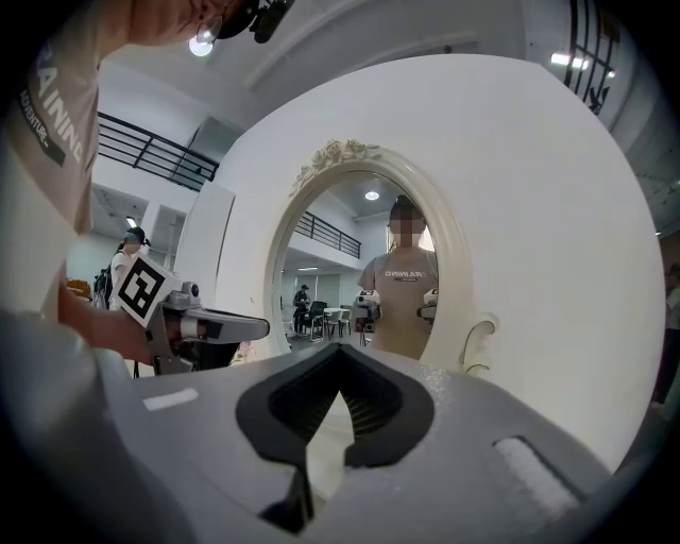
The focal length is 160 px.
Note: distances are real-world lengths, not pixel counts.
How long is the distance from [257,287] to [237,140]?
10.133 ft

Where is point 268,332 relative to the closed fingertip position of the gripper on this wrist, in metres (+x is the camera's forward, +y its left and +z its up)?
(0.087, 0.089, -0.031)

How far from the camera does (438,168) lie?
248 millimetres

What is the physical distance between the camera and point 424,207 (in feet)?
0.774

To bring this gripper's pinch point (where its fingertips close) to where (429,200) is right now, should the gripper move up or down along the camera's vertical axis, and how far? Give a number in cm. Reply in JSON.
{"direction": "up", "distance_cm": 16.5}

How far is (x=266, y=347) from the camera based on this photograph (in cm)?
41.7

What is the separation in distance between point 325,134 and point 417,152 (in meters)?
0.374

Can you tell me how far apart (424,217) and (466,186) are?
10.2 cm

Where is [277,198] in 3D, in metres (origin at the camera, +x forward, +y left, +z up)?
(0.562, 0.239, 0.269)

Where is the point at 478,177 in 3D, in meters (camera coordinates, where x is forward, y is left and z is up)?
(0.207, -0.241, 0.159)

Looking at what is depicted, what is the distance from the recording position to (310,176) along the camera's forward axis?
41.5 centimetres

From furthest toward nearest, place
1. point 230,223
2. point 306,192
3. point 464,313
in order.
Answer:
point 230,223
point 306,192
point 464,313

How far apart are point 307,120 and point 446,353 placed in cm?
96.9

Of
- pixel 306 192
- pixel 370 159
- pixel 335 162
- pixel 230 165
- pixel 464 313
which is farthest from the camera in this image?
pixel 230 165

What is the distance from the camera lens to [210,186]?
86.6cm

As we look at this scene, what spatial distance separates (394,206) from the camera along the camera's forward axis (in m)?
0.299

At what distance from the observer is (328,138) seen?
0.457 meters

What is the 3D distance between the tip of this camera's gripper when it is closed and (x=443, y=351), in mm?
182

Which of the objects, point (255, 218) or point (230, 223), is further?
point (230, 223)

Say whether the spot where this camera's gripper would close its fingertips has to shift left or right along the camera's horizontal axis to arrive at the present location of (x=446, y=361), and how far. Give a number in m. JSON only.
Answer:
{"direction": "right", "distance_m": 0.155}

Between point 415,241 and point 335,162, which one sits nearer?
point 415,241

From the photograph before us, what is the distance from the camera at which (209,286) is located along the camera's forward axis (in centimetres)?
87.2

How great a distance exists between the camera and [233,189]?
1090mm

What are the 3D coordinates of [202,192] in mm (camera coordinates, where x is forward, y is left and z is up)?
(821, 929, 509)

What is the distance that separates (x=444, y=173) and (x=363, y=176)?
0.607 ft

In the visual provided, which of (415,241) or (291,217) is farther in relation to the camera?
(291,217)

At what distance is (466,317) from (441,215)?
0.504 ft
